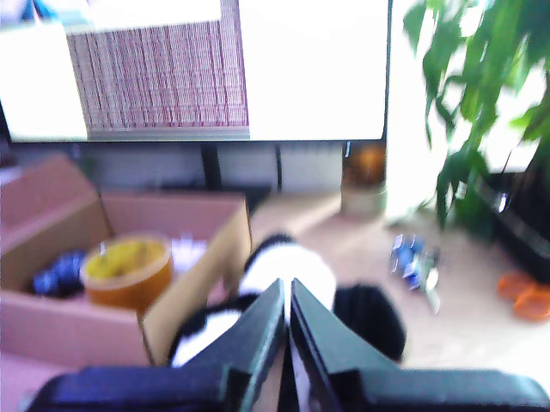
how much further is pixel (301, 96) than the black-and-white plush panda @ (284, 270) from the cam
13.0 cm

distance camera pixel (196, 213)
47.7 cm

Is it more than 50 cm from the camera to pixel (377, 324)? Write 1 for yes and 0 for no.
0

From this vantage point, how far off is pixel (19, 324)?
32.0 cm

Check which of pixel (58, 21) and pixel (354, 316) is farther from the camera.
Pixel (58, 21)

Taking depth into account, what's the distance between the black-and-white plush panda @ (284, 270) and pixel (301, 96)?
22.5 cm

